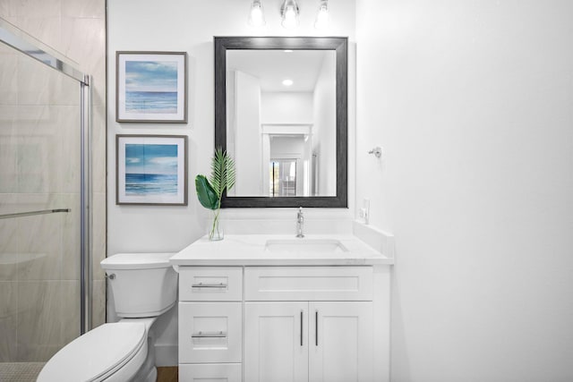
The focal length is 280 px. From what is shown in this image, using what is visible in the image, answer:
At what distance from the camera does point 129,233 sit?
1858 millimetres

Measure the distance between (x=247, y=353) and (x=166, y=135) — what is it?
54.7 inches

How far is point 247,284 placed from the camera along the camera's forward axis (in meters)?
1.30

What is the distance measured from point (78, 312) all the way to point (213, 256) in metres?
1.11

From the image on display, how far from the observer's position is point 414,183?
110 cm

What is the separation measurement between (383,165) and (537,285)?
89 centimetres

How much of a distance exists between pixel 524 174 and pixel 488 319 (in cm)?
38

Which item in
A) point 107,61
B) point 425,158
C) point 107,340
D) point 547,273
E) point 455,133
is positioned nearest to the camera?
point 547,273

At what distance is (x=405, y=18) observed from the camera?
1165mm

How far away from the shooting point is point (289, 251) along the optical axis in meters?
1.74

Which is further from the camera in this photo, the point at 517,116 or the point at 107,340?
the point at 107,340

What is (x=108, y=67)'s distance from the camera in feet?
6.02

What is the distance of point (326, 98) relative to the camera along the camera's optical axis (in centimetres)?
188

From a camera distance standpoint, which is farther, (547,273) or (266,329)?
(266,329)

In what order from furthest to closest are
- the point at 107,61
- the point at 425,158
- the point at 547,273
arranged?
the point at 107,61 > the point at 425,158 > the point at 547,273

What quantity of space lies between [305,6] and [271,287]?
71.0 inches

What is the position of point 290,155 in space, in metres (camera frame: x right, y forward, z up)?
(0.03, 1.88, 0.24)

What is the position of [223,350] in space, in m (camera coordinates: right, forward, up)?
(-0.29, 1.28, -0.73)

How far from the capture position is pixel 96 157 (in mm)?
1834

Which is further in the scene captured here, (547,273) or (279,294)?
(279,294)

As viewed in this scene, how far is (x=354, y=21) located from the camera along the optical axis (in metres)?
1.88

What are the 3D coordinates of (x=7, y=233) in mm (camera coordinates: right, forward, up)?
(-1302, 1301, -196)

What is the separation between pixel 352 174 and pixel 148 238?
4.72 ft
